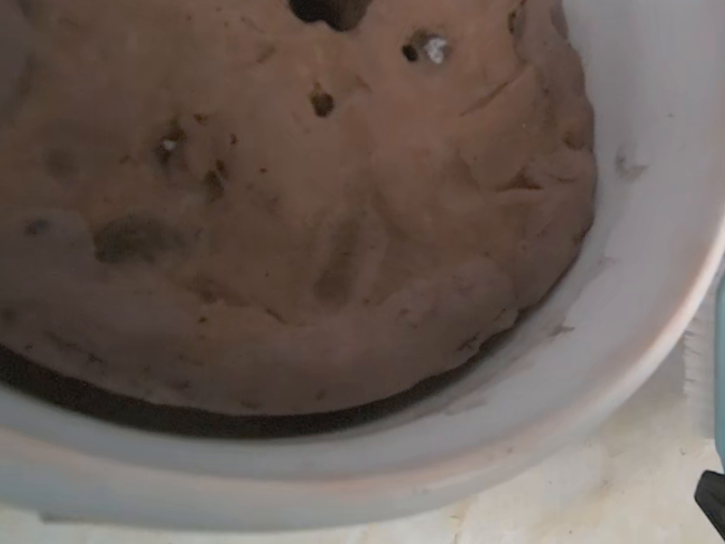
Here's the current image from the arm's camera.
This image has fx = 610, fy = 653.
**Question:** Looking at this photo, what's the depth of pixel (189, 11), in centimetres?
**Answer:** 13.7

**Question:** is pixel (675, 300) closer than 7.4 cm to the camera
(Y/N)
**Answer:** N

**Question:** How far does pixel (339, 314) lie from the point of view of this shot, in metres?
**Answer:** 0.144

